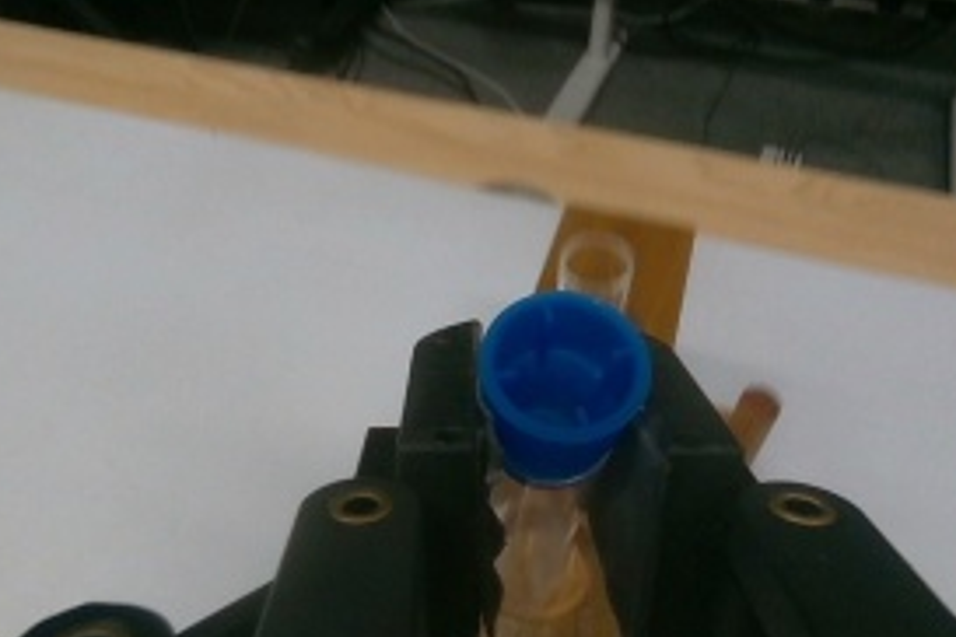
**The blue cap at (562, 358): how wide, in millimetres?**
18 millimetres

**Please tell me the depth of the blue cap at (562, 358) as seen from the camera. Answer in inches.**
3.5 inches

